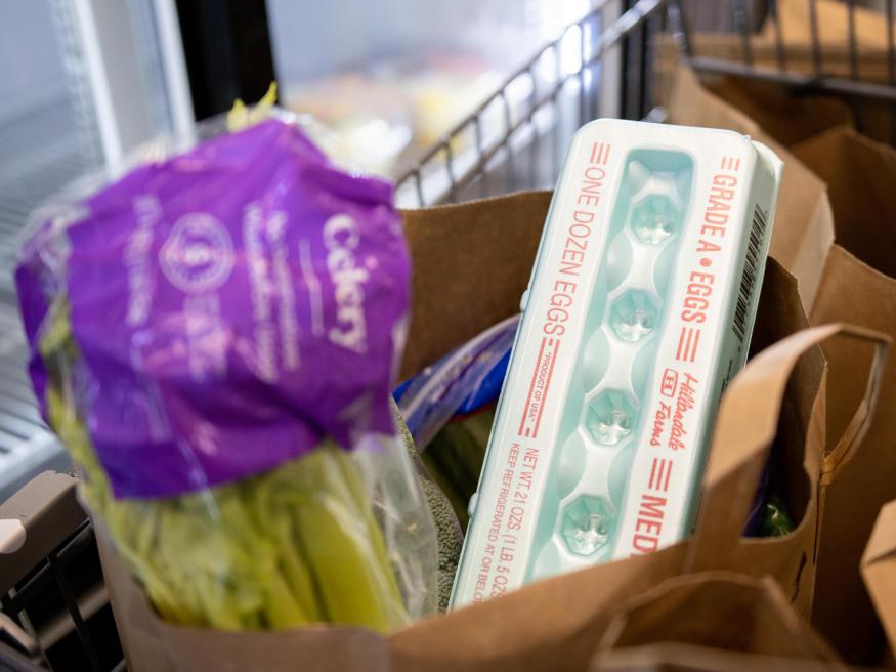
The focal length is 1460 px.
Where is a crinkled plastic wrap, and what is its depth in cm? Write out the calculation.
Position in the image: (238, 380)
Edge pixels: (160, 147), (315, 622)
Apparent span = sqrt((315 - 160)^2 + (622 - 147)^2) = 500 px
Actual span ≈ 21.2 cm
Depth = focal length * actual span / apparent span = 1460 * 21.2 / 500 = 61.9 cm
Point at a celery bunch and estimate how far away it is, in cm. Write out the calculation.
Position in the image: (243, 534)
Edge pixels: (49, 417), (406, 617)
Apparent span = sqrt((406 - 49)^2 + (617 - 417)^2) = 409 px
Actual span ≈ 18.1 cm
Depth = focal length * actual span / apparent span = 1460 * 18.1 / 409 = 64.6 cm
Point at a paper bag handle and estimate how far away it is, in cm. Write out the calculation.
Position in the image: (759, 434)
Edge pixels: (685, 565), (841, 324)
Apparent span = sqrt((841 - 685)^2 + (565 - 324)^2) = 287 px
Actual span ≈ 12.5 cm
Depth = focal length * actual span / apparent span = 1460 * 12.5 / 287 = 63.6 cm
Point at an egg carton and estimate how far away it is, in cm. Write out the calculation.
Position in the image: (620, 349)
Edge pixels: (534, 579), (701, 132)
Apparent span = sqrt((701 - 534)^2 + (579 - 132)^2) = 477 px
Actual span ≈ 25.5 cm
Depth = focal length * actual span / apparent span = 1460 * 25.5 / 477 = 78.1 cm
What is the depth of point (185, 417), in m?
0.592
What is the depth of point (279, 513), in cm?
63.9
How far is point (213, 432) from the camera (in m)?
0.595
